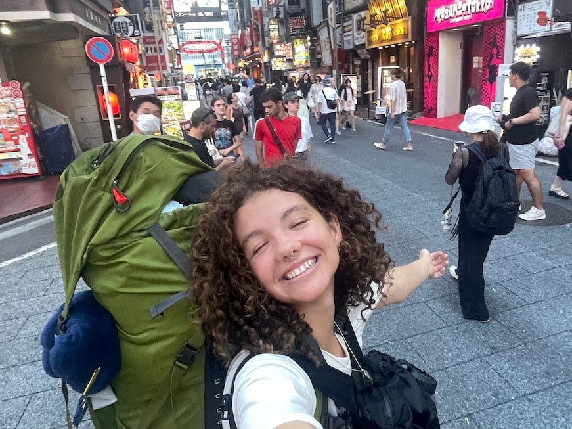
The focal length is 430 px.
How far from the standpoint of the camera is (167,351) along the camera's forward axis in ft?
3.89

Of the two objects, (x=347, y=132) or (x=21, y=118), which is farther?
(x=347, y=132)

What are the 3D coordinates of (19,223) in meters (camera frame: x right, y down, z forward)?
(-4.08, 0.13, 6.74)

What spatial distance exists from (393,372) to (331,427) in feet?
0.93

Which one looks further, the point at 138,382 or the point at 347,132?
the point at 347,132

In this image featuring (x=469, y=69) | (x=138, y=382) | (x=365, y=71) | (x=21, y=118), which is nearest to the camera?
(x=138, y=382)

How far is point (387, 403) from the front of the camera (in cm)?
116

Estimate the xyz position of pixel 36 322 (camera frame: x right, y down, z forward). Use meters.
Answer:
(-2.13, 0.92, 3.76)

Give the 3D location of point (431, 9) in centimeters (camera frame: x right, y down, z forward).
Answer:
(525, -740, 1511)

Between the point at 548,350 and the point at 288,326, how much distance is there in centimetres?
239

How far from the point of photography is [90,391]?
4.08ft

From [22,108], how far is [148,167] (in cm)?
951

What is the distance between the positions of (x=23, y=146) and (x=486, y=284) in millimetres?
9336

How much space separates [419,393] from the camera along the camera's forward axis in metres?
1.22

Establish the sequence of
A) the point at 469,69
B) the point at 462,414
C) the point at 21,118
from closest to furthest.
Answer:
the point at 462,414
the point at 21,118
the point at 469,69

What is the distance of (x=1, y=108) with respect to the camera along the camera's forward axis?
352 inches

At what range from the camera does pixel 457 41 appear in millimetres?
14762

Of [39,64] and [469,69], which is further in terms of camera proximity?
[469,69]

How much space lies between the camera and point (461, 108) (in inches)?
601

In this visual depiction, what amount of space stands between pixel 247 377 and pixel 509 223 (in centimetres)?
248

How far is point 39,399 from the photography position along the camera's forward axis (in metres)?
2.79

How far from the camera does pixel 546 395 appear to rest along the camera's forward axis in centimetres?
236

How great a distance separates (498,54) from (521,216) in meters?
9.45
